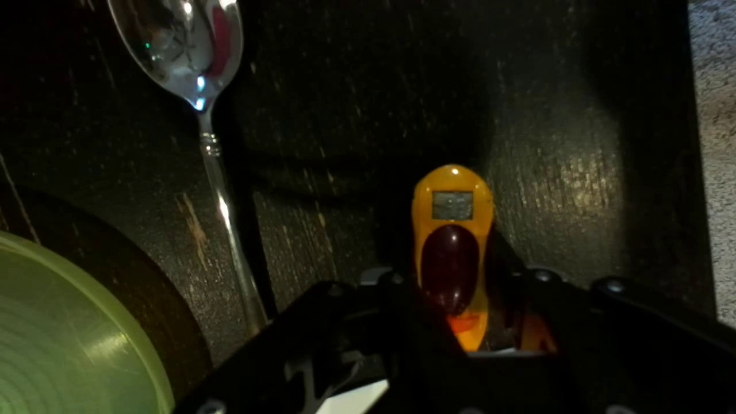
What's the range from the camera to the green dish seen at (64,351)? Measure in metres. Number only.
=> 0.178
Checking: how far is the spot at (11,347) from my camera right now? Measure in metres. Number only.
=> 0.178
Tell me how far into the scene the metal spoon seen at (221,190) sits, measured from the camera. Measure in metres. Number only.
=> 0.162
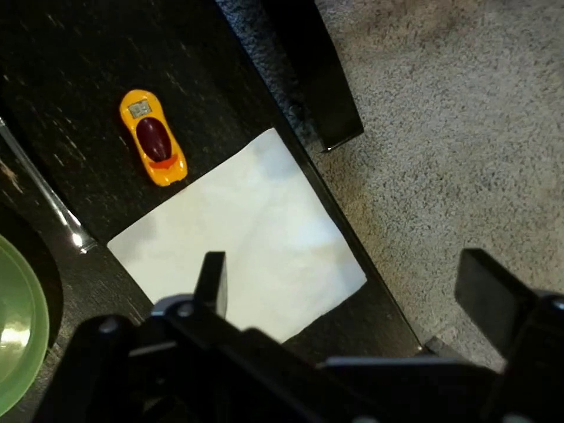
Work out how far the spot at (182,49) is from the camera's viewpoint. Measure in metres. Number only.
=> 0.328
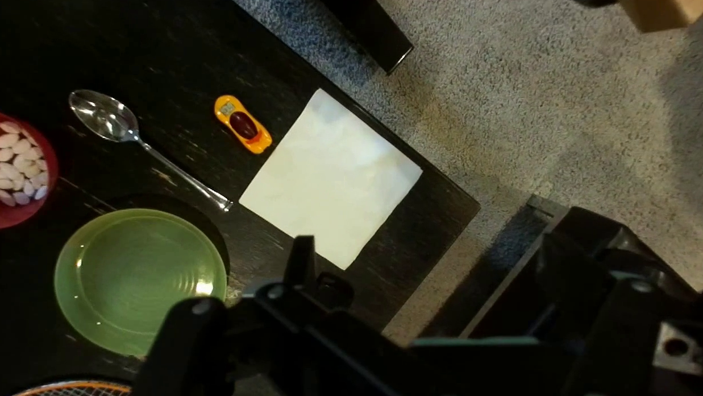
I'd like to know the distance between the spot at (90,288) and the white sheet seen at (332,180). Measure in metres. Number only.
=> 0.314
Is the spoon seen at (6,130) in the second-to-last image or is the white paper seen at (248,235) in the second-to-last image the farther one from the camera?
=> white paper
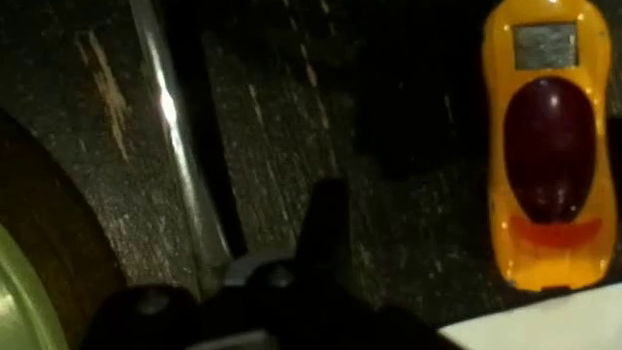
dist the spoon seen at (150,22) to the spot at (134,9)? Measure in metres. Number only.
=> 0.005
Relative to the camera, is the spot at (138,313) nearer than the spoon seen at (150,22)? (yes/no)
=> yes
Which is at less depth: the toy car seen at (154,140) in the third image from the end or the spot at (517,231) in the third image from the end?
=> toy car seen at (154,140) in the third image from the end
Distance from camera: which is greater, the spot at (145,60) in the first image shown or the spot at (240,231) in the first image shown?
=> spot at (240,231) in the first image shown
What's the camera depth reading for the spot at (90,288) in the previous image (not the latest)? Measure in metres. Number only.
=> 0.492
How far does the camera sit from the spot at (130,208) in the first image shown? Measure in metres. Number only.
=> 0.169
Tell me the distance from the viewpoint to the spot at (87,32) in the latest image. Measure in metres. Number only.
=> 0.186
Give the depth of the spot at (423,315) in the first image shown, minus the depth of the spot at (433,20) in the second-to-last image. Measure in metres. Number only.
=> -0.771
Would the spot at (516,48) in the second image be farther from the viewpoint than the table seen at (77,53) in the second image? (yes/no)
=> yes
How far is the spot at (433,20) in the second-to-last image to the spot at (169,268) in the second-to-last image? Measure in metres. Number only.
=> 0.705
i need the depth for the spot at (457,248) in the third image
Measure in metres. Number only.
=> 1.006
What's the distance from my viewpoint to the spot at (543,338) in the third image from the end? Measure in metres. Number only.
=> 0.096
